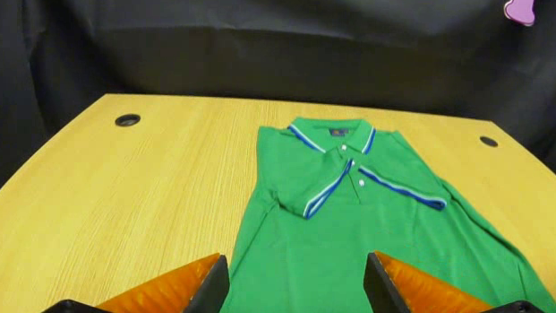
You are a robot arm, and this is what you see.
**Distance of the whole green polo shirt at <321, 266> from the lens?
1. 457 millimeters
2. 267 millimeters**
2

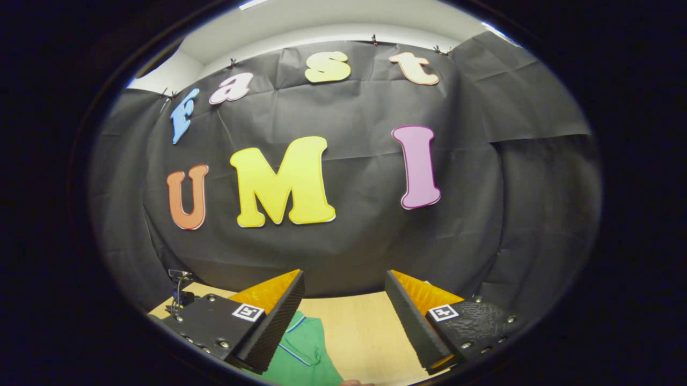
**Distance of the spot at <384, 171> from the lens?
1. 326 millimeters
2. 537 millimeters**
2

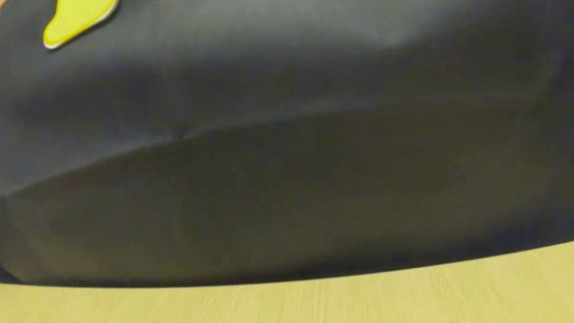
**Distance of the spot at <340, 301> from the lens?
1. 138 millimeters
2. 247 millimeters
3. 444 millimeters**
2

